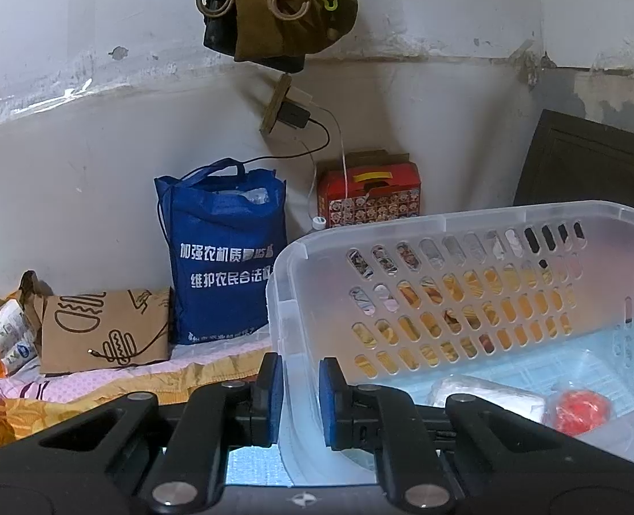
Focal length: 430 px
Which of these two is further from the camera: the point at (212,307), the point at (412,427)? The point at (212,307)
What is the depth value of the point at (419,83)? Approx. 40.2 in
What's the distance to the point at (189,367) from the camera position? Approx. 30.2 in
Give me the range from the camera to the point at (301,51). Approx. 27.2 in
